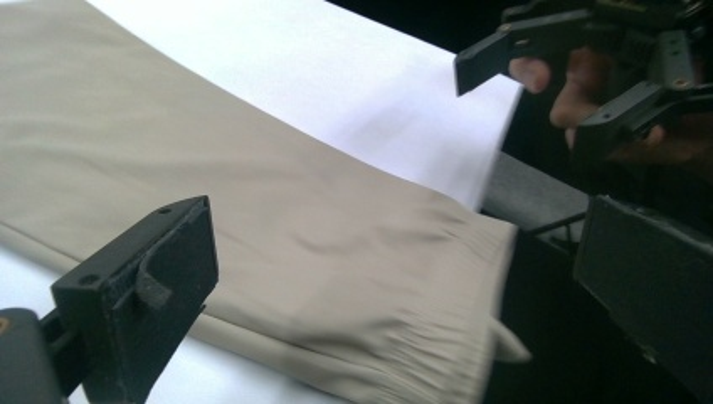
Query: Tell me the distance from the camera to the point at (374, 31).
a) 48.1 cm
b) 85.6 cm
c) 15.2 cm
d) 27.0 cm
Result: a)
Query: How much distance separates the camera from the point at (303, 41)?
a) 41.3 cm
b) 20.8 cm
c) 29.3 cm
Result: a)
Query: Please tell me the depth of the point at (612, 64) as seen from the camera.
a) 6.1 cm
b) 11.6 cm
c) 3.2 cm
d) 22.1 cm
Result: d)
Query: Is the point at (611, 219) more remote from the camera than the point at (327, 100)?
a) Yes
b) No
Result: b)
